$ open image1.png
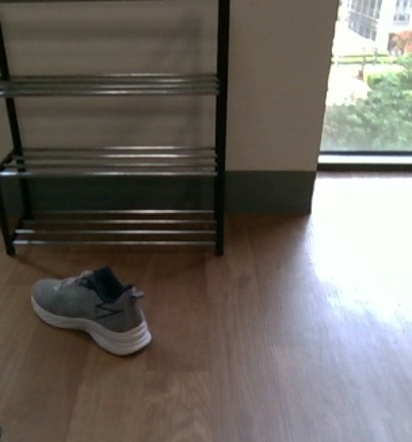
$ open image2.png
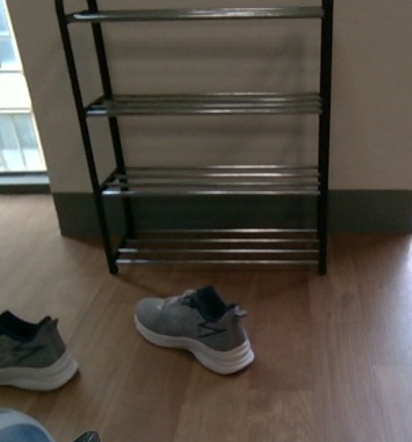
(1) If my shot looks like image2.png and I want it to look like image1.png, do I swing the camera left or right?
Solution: Right
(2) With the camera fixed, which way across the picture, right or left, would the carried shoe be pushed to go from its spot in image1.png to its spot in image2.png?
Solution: Right
